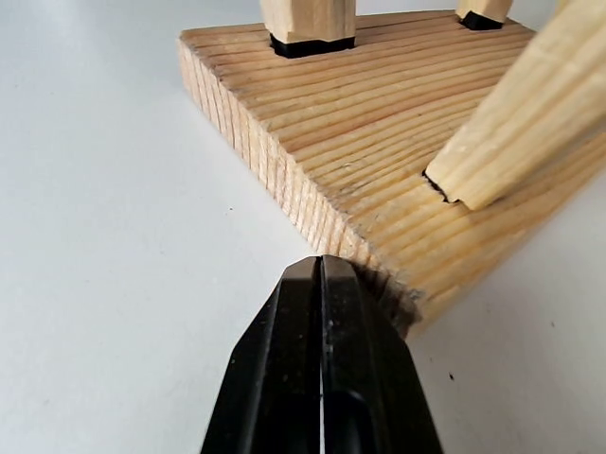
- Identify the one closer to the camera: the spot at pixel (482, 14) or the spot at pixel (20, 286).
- the spot at pixel (20, 286)
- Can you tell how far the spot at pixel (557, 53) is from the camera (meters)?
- 0.064m
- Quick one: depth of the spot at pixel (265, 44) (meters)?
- 0.133m
